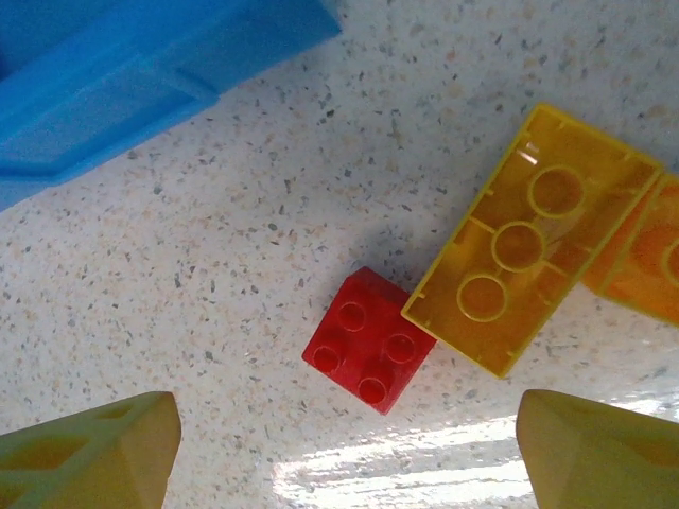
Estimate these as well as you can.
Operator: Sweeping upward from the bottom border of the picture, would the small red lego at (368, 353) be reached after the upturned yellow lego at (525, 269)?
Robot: no
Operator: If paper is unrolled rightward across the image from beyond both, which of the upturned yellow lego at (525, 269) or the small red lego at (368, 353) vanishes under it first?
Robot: the small red lego
